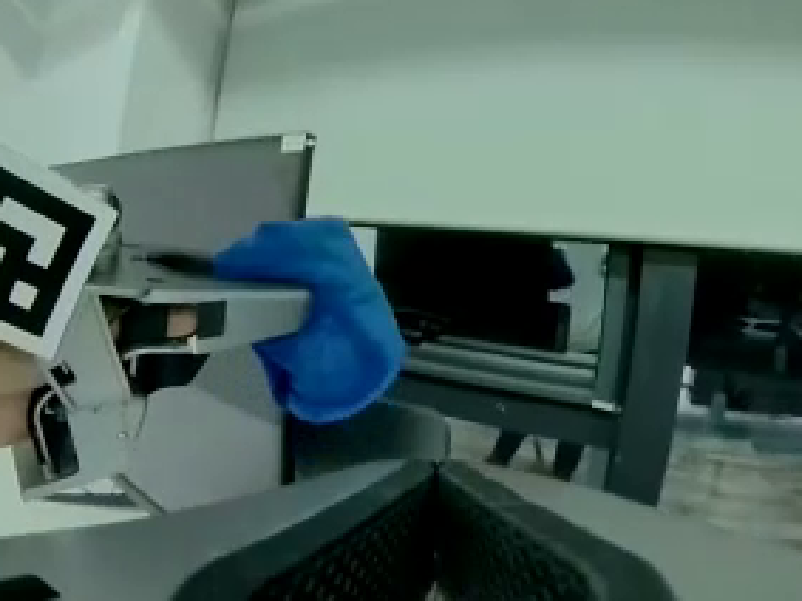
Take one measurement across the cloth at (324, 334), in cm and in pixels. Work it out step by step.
Real span ≈ 12.3 cm
Endpoints: (269, 221), (361, 410)
Span in pixels = √((361 - 269)² + (410 - 221)²) = 210 px
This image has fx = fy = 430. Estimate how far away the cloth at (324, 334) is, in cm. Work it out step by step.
Depth = focal length × real span / span in pixels = 430 × 12.3 / 210 = 25.2 cm
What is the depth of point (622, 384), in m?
0.59
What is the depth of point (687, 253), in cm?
53.9
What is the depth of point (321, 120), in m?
0.76
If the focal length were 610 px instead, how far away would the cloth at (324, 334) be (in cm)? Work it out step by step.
Depth = focal length × real span / span in pixels = 610 × 12.3 / 210 = 35.7 cm
